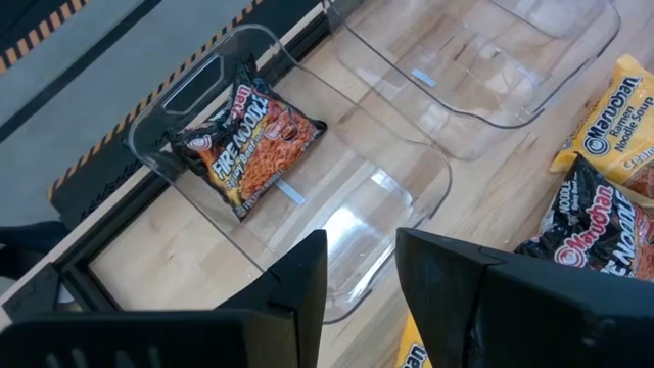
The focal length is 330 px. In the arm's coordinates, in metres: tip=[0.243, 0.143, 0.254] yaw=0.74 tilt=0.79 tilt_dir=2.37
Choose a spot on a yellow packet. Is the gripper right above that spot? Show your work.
Yellow packet: pixel (611, 139)
Where the gripper would land: (356, 310)
Gap right in the picture ~ 0.270 m
Gap up in the picture ~ 0.159 m
Picture right, in the arm's axes = (cos(yaw), sin(yaw)) = (cos(0.74), sin(0.74)) = (0.738, 0.674)
Picture up, in the arm's axes = (-sin(yaw), cos(yaw)) = (-0.674, 0.738)
Move = gap right * picture right + gap up * picture up = 0.270 * (0.738, 0.674) + 0.159 * (-0.674, 0.738) = (0.092, 0.299) m
Target = tip + move = (0.243, 0.143) + (0.092, 0.299) = (0.335, 0.442) m
Distance to move = sqrt(0.092**2 + 0.299**2) = 0.313 m
Lined up (within 0.02 m)? 0.313 >= 0.02, so no
